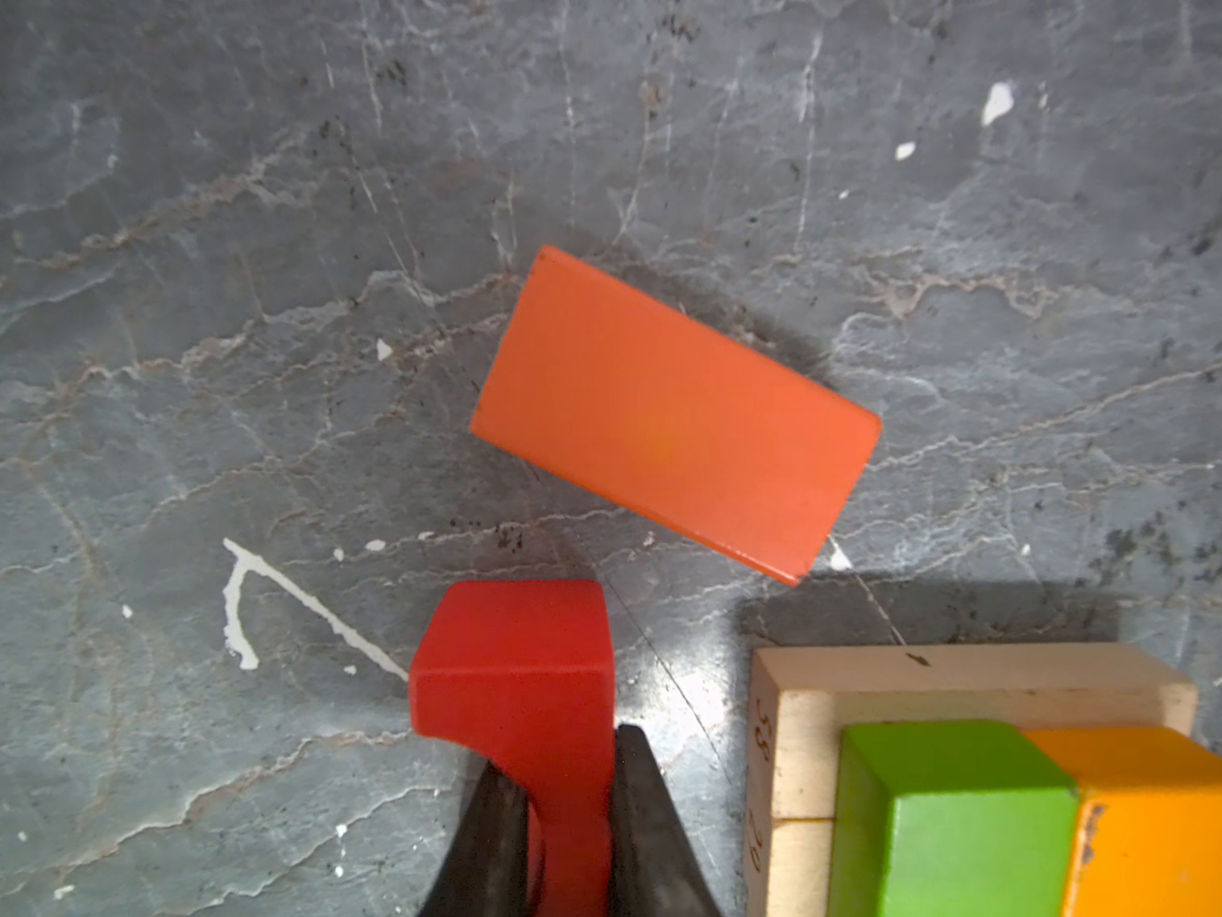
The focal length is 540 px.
Operator: how far away is the red-orange bar seen at (623, 397) from the camera in this shot
(in centimetres) Leave out the unit.
Robot: 8.3
Operator: how far away is the green bar seen at (956, 807) from the camera in this shot
(in centimetres) Leave out the unit.
Robot: 8.2
Operator: Could you tell me how long the red-orange bar seen at (623, 397) is in the real world (centimetres)? Leave out the unit.
Robot: 5.9
Operator: Let me check the distance from the red-orange bar seen at (623, 397) to the green bar seen at (956, 807). (in centimetres) Leave out the unit.
Robot: 7.7
